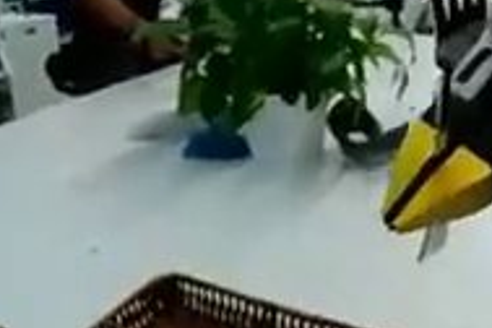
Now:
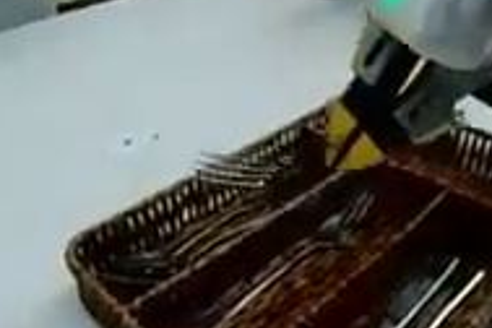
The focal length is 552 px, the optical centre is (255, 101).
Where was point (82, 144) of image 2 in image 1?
out of view
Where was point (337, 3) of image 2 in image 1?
[155, 146]
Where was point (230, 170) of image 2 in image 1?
out of view
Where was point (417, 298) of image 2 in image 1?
out of view
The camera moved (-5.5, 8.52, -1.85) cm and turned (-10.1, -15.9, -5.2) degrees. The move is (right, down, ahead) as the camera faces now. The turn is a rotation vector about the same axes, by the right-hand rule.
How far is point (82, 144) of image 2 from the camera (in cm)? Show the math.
Same point in image 1: out of view, so can't triangulate
Estimated depth: about 60.9 cm
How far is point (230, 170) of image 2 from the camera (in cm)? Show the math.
Same point in image 1: out of view, so can't triangulate
Estimated depth: about 47.6 cm
